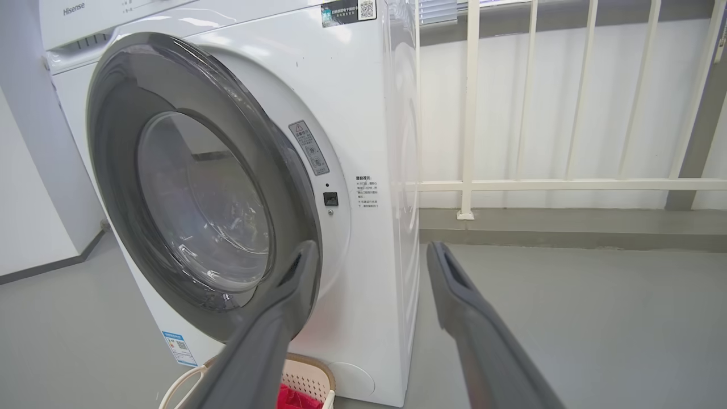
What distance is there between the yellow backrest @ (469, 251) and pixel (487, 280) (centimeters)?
No yellow backrest in this image
